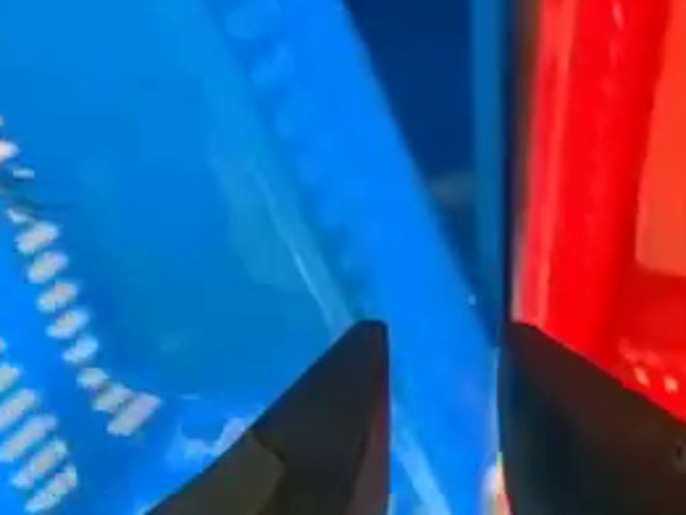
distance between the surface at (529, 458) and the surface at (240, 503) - 43 millimeters
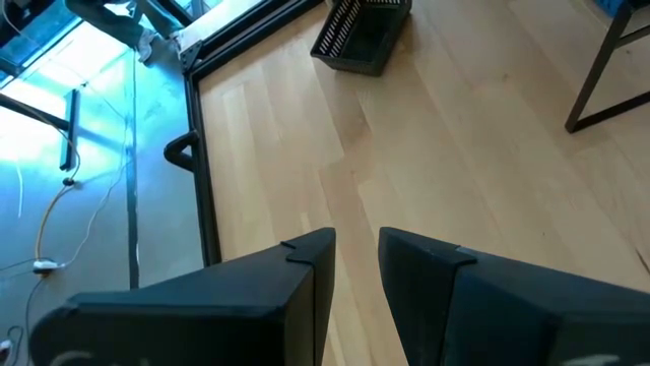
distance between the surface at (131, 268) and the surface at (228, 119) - 1663 millimeters
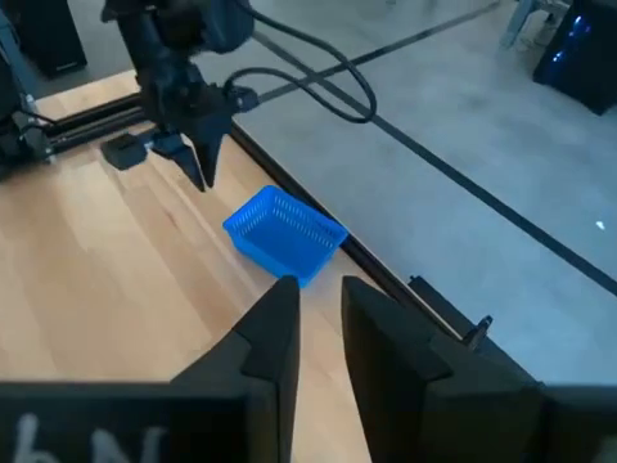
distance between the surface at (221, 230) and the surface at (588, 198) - 2098 millimeters
